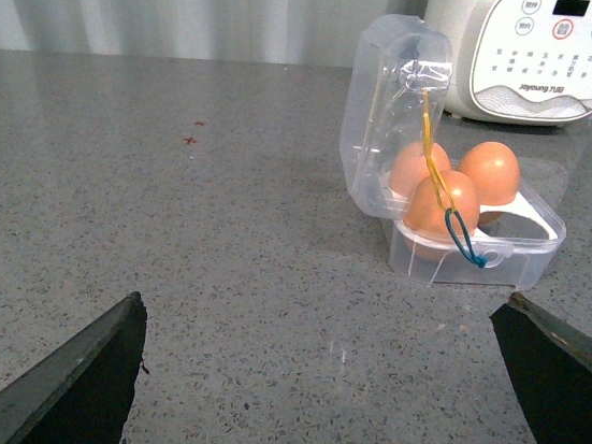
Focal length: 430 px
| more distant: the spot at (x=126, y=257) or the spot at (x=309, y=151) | the spot at (x=309, y=151) |
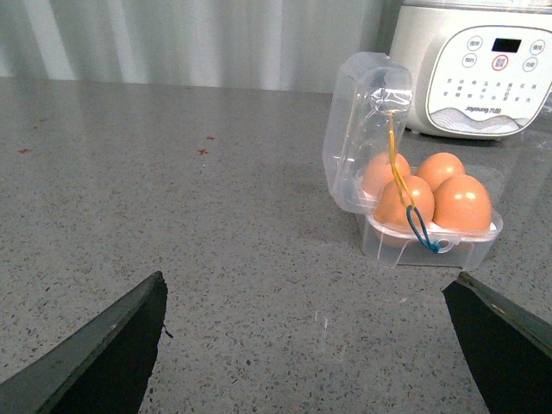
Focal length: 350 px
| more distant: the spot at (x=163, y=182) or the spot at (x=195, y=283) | the spot at (x=163, y=182) |
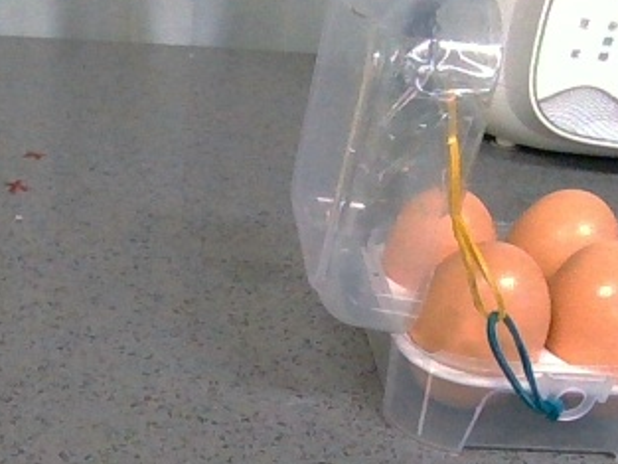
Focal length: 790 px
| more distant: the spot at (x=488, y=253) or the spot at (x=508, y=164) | the spot at (x=508, y=164) |
